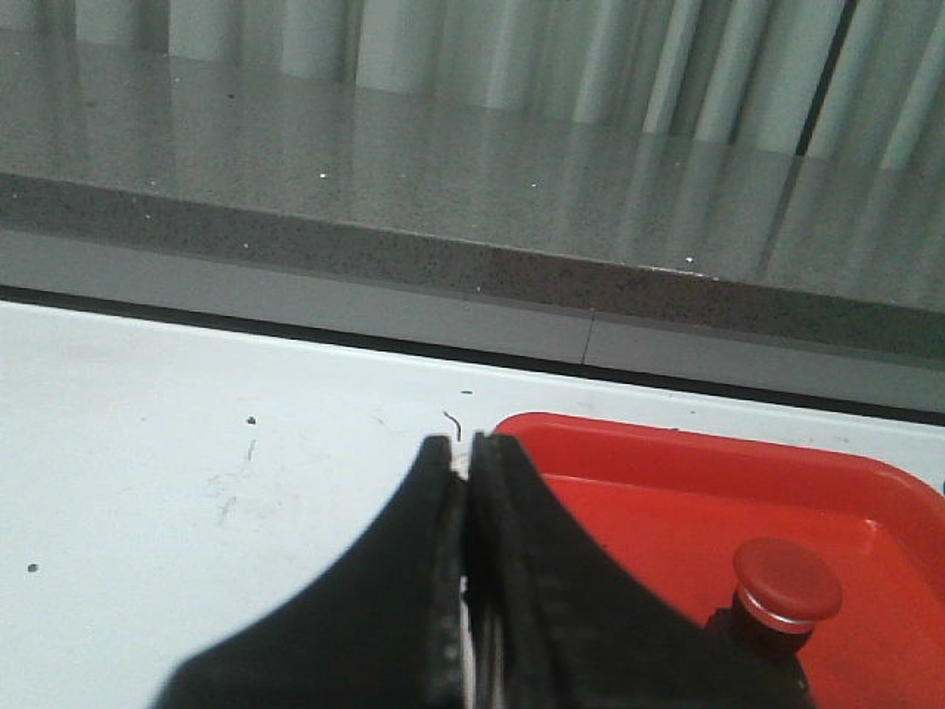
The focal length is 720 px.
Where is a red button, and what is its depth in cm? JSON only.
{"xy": [789, 590], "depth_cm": 26.3}
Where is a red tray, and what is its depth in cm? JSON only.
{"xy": [671, 501], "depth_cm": 42.8}
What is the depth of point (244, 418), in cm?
44.3
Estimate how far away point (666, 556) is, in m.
0.383
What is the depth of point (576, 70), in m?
1.105
